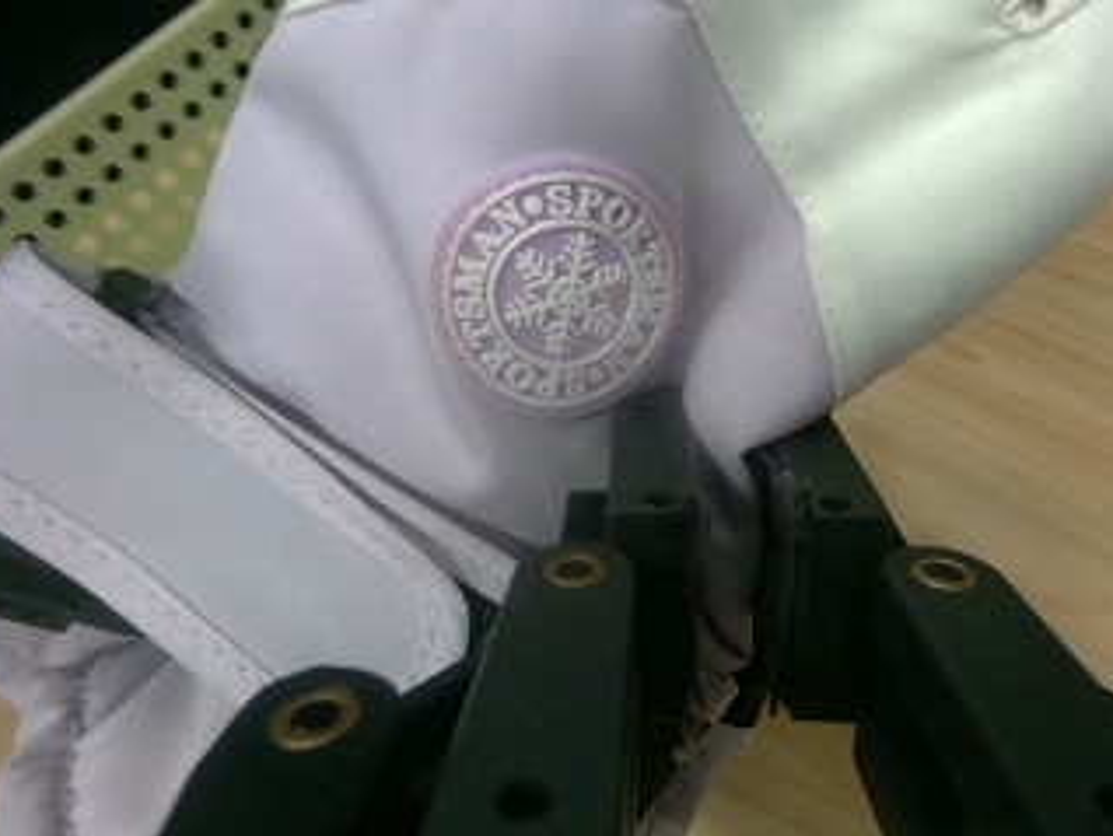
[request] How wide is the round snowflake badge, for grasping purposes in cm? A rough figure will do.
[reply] 3 centimetres.
